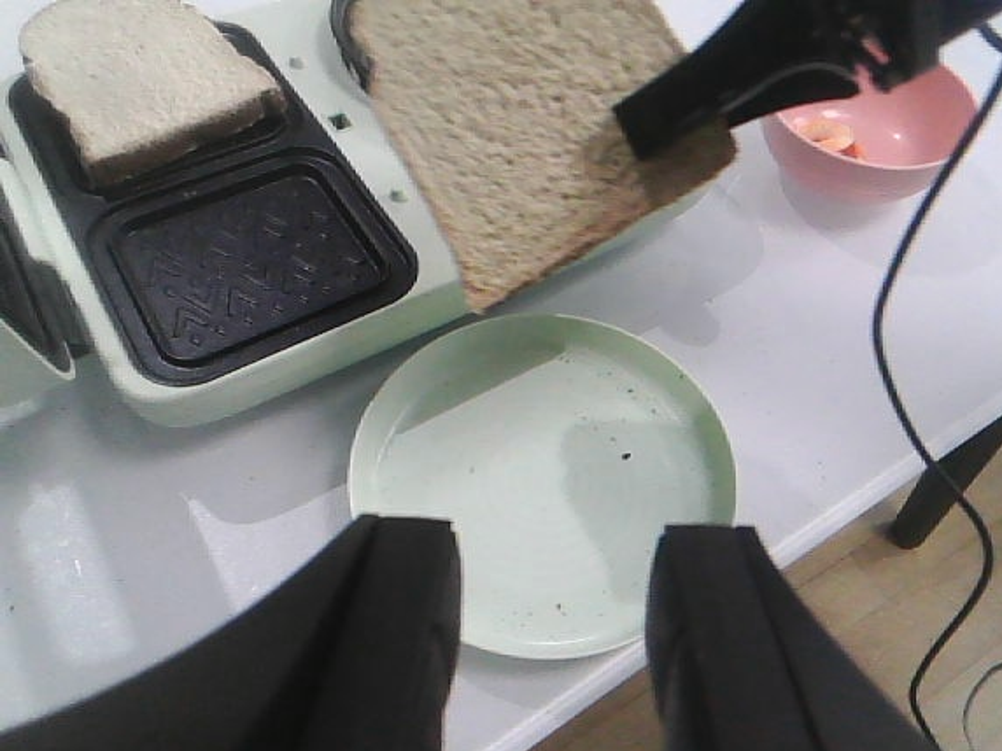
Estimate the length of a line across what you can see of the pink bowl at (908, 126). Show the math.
Actual size ≈ 12.5 cm
Edge pixels: (790, 175), (974, 102)
Size in pixels = √((974 − 790)² + (175 − 102)²) = 198 px
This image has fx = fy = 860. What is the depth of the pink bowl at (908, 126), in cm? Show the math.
Depth = focal length × actual size / size in pixels = 860 × 12.5 / 198 = 54.3 cm
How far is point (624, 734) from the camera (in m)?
1.118
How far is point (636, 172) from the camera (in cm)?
28.6
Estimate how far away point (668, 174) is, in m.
0.282
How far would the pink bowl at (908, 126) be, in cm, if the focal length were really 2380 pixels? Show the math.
Depth = focal length × actual size / size in pixels = 2380 × 12.5 / 198 = 150.3 cm
